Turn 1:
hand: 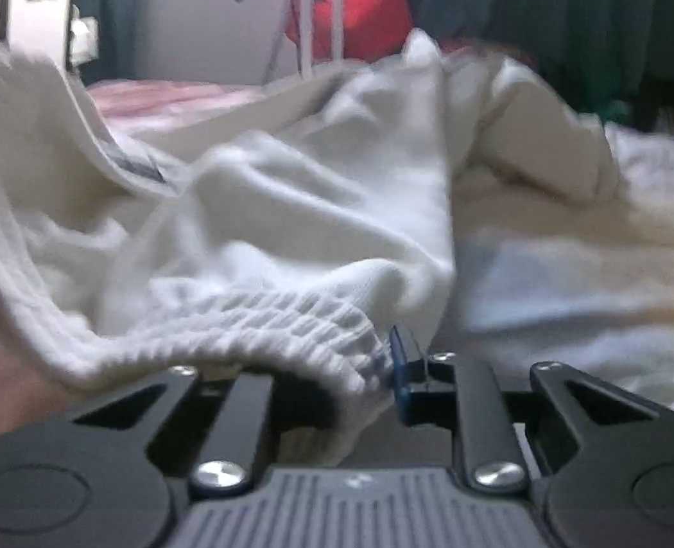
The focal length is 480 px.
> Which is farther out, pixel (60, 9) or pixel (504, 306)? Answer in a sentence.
Pixel (60, 9) is farther.
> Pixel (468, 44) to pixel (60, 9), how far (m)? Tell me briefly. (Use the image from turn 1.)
Approximately 1.343 m.
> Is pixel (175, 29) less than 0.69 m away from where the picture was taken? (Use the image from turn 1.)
Nope
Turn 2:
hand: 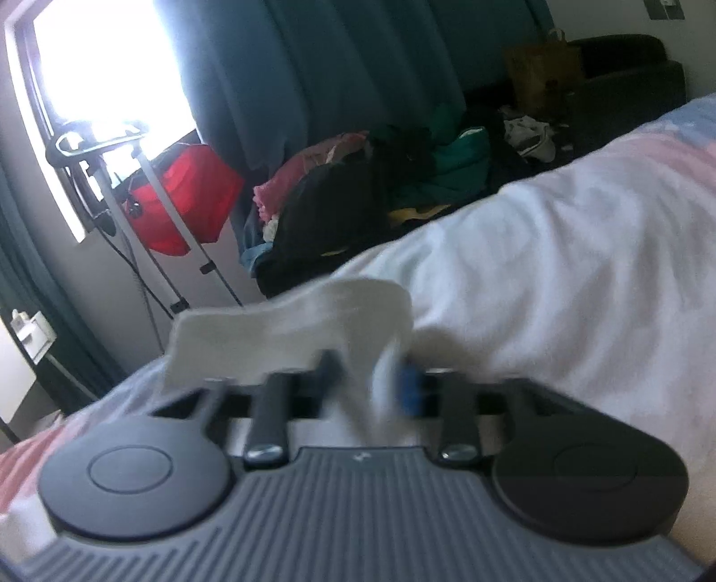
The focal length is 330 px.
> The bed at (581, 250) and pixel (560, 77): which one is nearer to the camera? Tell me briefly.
The bed at (581, 250), it seems.
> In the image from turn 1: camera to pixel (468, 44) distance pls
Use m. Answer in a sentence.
I'd say 1.359 m.
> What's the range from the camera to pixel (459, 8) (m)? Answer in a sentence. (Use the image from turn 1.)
It's about 1.336 m away.
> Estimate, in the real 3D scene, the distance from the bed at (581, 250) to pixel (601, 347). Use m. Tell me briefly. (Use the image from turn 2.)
~0.066 m
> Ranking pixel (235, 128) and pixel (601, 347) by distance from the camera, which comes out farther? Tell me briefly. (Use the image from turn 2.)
Pixel (235, 128), by depth.
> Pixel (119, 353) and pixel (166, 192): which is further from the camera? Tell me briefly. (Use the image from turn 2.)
Probably pixel (119, 353).
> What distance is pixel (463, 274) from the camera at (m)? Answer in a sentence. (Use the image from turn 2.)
Its depth is about 0.204 m.
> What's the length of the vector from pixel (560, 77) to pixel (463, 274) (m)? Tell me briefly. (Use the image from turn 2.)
About 1.117 m.
